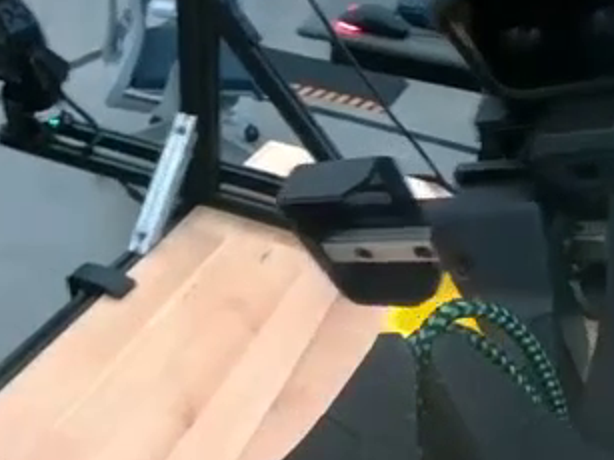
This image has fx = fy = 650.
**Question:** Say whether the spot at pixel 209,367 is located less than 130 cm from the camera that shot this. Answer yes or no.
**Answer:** Yes

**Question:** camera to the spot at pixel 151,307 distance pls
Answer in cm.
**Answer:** Approx. 60.6 cm

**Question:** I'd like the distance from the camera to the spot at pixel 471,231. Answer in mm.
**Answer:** Approx. 154 mm

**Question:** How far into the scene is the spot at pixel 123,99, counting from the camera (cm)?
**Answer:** Approx. 216.8 cm

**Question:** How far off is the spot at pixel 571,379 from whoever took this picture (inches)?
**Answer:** Approx. 5.2 in

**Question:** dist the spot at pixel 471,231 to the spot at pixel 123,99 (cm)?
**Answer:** Approx. 215.4 cm

